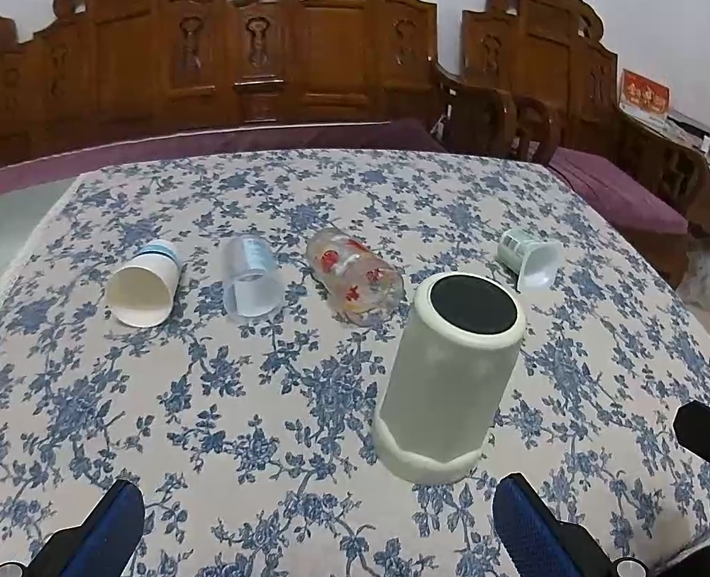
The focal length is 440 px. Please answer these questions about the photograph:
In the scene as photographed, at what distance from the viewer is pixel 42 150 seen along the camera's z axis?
1243mm

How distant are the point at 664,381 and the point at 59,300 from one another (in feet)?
2.310

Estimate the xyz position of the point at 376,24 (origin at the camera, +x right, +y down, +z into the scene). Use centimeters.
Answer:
(8.9, -91.0, 129.6)

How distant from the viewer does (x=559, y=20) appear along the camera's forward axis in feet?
4.370

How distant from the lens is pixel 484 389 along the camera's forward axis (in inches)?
9.48

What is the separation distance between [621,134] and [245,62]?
1434mm

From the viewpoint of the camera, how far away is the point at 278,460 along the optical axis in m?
0.298

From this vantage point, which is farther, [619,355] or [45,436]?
[619,355]

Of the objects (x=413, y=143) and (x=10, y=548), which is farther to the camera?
(x=413, y=143)

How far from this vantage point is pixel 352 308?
445 millimetres

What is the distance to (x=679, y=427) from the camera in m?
0.129

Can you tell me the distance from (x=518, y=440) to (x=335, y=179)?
0.515m

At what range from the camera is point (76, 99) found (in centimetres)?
120.5

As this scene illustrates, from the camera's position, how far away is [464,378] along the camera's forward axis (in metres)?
0.235

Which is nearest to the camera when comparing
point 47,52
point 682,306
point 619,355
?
point 619,355

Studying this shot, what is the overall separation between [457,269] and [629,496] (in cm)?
32.3

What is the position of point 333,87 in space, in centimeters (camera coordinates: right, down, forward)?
(-5.9, -68.2, 136.3)

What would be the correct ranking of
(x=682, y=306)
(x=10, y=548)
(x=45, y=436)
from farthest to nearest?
(x=682, y=306)
(x=45, y=436)
(x=10, y=548)

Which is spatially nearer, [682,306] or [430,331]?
[430,331]

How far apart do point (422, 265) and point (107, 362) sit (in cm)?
36.5

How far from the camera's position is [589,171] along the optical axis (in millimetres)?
1250

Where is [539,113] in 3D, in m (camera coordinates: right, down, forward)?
(0.469, -0.458, 0.982)

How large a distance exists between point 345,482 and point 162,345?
21.7cm
